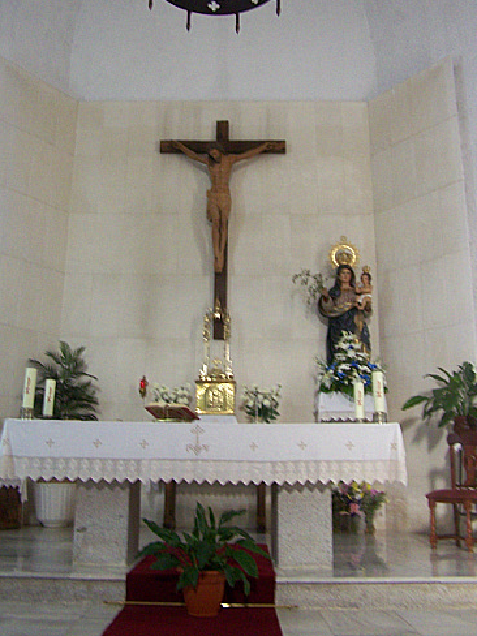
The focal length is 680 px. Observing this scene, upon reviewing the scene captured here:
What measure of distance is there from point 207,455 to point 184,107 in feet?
19.2

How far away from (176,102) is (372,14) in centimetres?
302

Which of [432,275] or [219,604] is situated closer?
[219,604]

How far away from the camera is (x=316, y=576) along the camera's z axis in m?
4.60

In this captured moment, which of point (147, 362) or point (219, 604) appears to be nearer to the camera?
point (219, 604)

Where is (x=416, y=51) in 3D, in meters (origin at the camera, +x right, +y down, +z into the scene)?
(2.33, -3.49, 8.74)

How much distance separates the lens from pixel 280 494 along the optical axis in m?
4.98

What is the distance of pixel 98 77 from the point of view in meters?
9.29

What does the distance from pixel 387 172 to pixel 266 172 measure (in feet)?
5.16

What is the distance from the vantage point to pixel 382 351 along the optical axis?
839 centimetres

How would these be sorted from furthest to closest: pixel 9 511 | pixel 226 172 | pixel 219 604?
pixel 226 172, pixel 9 511, pixel 219 604

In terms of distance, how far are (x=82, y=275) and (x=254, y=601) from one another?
5367 mm

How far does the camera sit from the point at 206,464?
15.5ft

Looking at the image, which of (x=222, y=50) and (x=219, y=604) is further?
(x=222, y=50)

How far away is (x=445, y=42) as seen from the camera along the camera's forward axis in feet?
27.4

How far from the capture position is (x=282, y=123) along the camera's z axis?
9.07 metres

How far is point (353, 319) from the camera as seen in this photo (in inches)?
317

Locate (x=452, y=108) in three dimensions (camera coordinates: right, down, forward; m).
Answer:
(2.54, -2.48, 7.96)

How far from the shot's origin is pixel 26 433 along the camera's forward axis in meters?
4.71

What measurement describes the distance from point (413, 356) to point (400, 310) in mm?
589

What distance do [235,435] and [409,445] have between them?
145 inches

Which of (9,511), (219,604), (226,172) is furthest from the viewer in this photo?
(226,172)

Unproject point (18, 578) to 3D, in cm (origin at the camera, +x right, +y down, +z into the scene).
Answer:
(-143, 169, 448)
